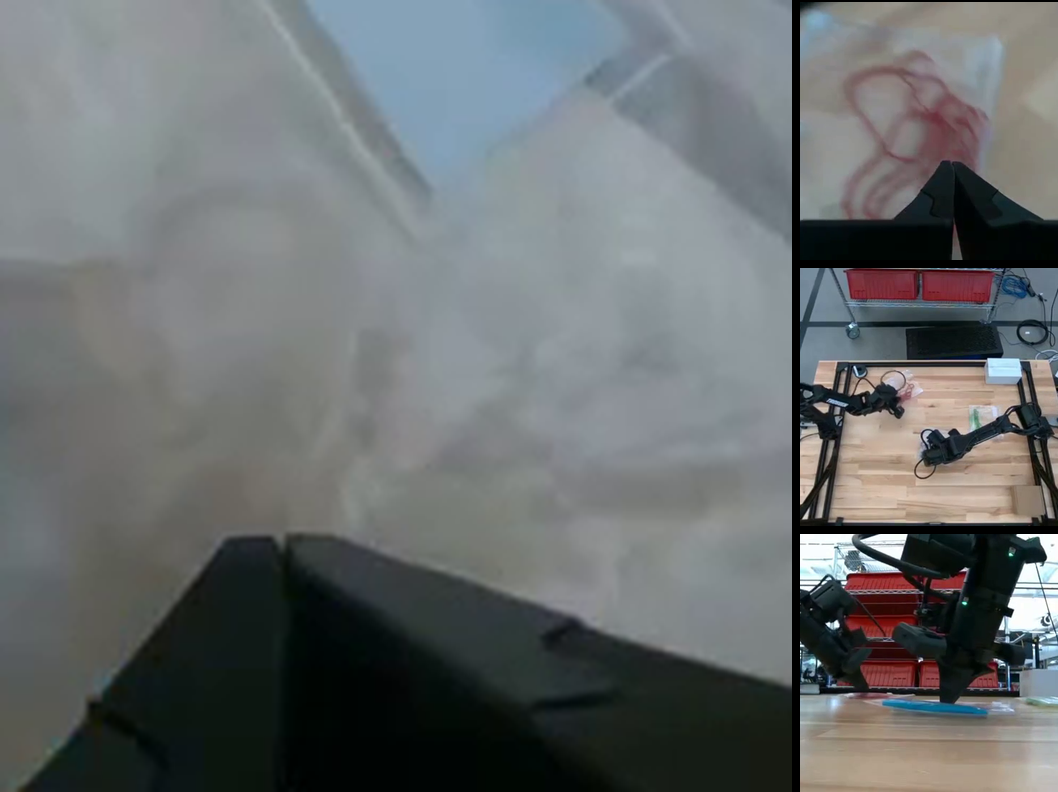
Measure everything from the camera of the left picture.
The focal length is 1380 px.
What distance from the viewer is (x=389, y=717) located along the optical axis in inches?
3.11

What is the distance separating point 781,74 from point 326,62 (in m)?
0.039

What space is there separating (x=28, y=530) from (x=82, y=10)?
0.045 metres

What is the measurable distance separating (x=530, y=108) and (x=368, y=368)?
0.027 meters

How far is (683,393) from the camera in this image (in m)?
0.121

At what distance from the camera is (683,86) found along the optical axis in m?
0.124

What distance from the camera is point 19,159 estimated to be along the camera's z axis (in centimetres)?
11.3

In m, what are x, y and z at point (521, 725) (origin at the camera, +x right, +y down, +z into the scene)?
(0.006, 0.016, 0.068)

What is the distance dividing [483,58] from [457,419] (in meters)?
0.031

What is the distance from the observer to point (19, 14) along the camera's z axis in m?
0.115

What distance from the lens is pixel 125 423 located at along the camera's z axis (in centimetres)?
11.3

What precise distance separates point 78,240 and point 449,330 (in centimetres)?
3.2

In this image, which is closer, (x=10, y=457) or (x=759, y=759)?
(x=759, y=759)

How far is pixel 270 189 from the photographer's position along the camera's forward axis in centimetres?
11.7

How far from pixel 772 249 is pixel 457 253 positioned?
27 millimetres

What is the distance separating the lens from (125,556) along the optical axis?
11.1cm

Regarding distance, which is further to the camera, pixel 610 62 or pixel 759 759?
pixel 610 62

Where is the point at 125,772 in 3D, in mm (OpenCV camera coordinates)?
(-13, 18, 65)

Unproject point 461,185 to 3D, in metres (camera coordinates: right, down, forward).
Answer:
(0.005, -0.018, 0.120)

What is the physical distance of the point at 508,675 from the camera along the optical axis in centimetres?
7.7
